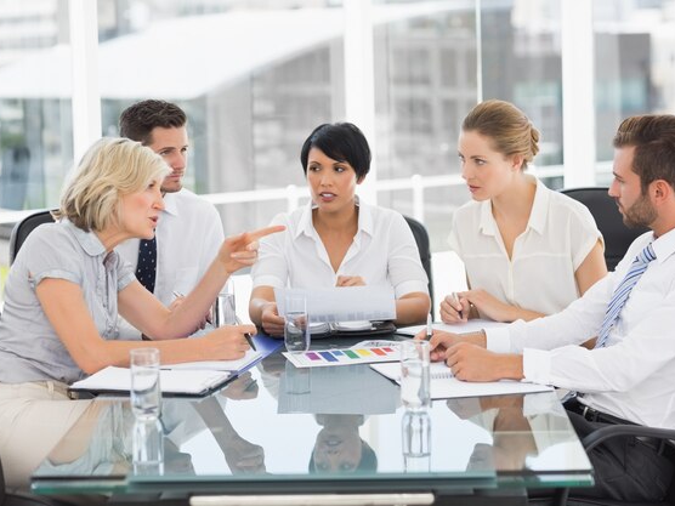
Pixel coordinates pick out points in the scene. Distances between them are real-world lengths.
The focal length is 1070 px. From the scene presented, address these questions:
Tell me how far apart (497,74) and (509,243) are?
3934mm

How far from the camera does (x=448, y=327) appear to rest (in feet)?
10.4

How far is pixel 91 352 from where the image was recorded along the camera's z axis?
103 inches

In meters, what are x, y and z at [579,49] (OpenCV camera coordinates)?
(1.64, -1.38, 7.25)

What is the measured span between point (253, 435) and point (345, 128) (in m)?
1.80

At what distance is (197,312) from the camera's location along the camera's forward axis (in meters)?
3.10

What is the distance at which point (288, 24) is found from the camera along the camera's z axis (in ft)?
21.8

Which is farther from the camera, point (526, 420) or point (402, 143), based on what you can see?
point (402, 143)

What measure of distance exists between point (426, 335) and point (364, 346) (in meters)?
0.17

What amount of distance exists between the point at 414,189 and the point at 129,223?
4.34 metres

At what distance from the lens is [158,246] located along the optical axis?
3767 millimetres

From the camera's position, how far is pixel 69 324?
2.64 m

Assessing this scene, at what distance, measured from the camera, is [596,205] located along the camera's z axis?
12.8ft

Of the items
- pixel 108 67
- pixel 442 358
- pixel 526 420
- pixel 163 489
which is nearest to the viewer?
pixel 163 489

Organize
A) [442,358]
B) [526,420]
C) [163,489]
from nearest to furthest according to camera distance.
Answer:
[163,489], [526,420], [442,358]

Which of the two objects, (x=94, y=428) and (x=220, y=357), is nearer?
(x=94, y=428)

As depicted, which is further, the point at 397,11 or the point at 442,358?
the point at 397,11

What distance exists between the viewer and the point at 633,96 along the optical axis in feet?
24.1

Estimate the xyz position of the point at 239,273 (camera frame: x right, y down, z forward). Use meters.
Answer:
(-0.63, 0.13, 6.85)

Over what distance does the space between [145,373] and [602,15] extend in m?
5.93

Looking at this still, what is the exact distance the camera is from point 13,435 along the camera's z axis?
2.50m

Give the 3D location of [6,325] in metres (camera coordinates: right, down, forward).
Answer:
(-0.87, 0.19, 2.79)

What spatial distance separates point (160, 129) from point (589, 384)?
6.00 ft
